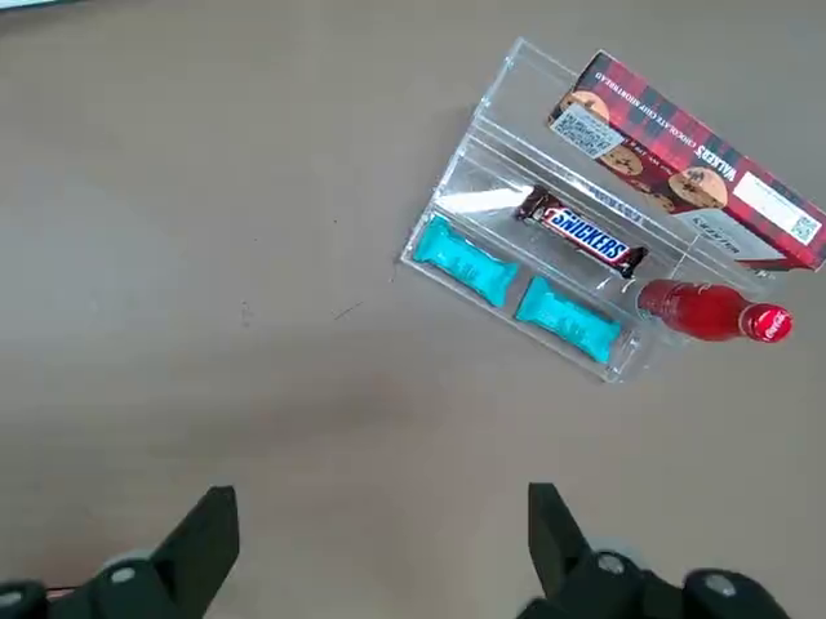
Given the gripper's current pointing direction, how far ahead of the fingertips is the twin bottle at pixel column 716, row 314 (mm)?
That'd be 267 mm.
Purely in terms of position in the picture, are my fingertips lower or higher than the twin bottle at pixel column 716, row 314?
In the picture, the fingertips appear lower than the twin bottle at pixel column 716, row 314.
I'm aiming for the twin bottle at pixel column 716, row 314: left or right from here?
Hmm, right.
